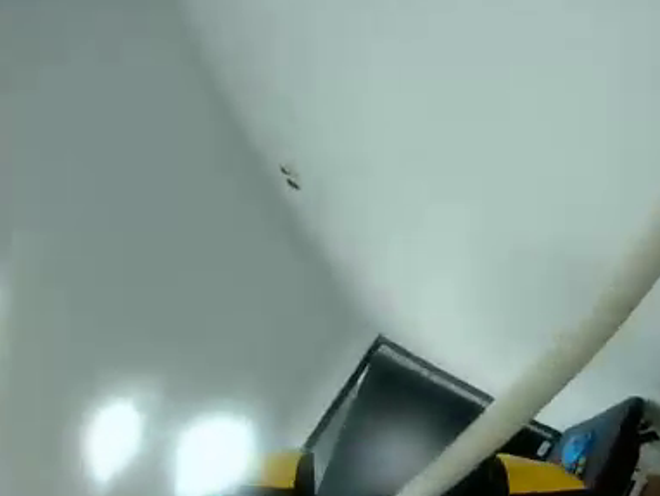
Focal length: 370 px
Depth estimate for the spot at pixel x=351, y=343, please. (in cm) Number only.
272.8
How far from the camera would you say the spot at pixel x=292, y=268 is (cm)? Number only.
201.6
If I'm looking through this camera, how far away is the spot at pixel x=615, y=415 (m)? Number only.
1.023
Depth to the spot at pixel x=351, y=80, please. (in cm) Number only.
81.2
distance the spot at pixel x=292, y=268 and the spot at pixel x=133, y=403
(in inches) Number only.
43.7
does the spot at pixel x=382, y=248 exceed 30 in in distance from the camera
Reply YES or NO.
YES
